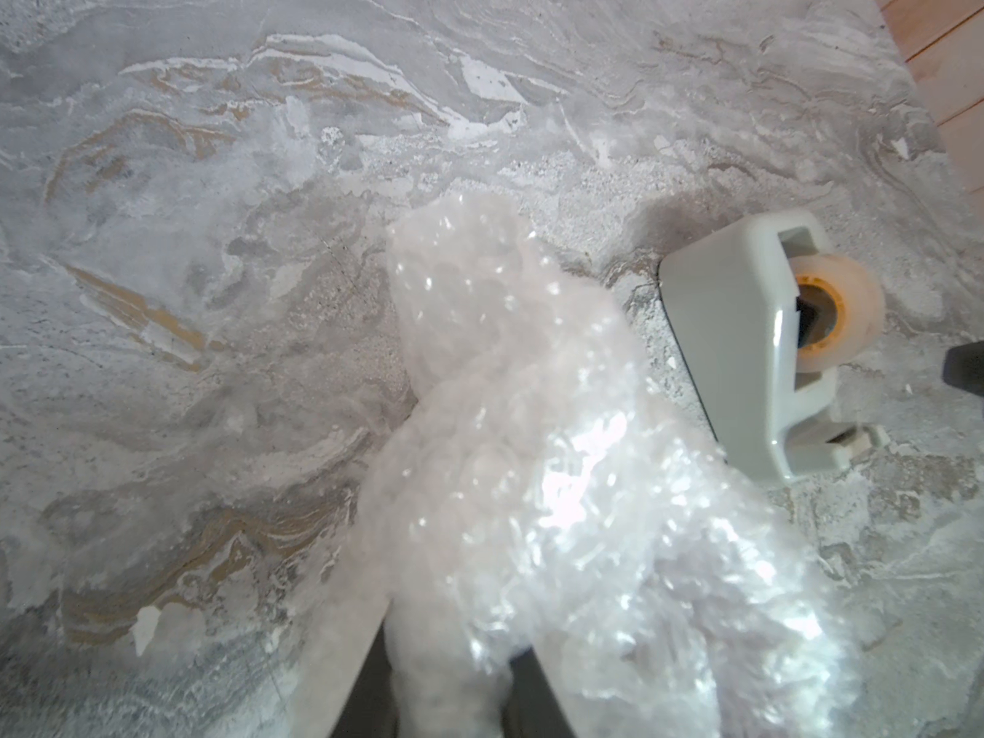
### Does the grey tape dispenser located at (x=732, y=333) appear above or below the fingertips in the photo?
above

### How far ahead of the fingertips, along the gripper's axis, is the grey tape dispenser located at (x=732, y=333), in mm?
111

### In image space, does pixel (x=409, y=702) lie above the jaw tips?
no

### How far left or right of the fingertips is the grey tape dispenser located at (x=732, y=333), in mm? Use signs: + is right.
127

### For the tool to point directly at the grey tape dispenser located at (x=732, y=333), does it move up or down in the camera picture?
up

